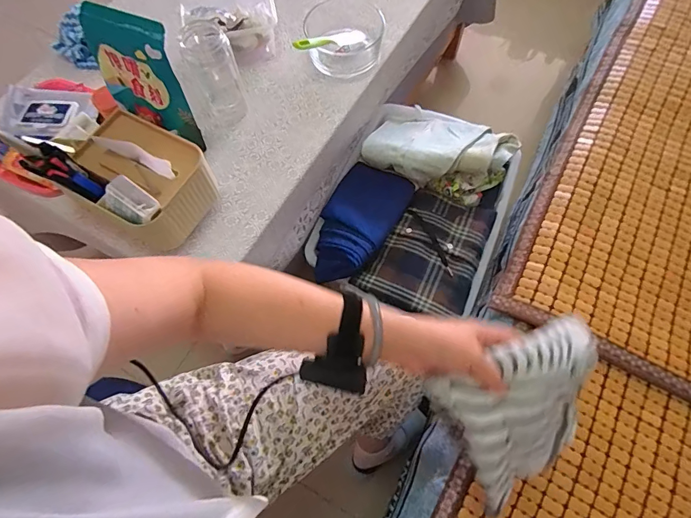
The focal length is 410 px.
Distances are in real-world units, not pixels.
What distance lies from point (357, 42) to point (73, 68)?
22.02 inches

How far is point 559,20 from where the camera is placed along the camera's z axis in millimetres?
2030

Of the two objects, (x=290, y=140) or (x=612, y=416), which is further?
(x=290, y=140)

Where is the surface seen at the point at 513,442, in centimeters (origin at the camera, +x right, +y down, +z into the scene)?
(17.1, 18.6, 41.2)

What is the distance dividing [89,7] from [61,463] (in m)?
0.62

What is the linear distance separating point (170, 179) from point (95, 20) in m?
0.24

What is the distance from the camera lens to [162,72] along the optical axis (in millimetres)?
559

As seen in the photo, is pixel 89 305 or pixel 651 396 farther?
pixel 651 396

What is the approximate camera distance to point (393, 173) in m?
0.88

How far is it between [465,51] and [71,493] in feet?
8.41

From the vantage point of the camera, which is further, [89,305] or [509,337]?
[509,337]

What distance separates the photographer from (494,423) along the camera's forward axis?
15.84 inches

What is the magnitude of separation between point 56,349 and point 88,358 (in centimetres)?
2.7

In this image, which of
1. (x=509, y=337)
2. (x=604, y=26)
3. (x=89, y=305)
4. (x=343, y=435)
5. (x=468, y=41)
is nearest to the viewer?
(x=89, y=305)

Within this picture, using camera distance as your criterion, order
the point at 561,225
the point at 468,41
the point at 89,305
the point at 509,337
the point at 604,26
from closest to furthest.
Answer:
the point at 89,305, the point at 509,337, the point at 561,225, the point at 604,26, the point at 468,41

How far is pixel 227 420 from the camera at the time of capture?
490 millimetres

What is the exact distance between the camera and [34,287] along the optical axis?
0.625 feet

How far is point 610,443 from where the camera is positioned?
1.911 feet

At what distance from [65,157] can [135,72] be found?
15.4 centimetres

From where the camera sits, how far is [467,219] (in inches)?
32.85

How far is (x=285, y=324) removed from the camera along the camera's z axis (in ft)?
1.24

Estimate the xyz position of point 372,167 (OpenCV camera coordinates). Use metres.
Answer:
(0.058, -0.200, 0.886)

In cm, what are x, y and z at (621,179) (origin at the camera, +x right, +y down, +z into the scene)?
(51.0, -14.6, 75.1)
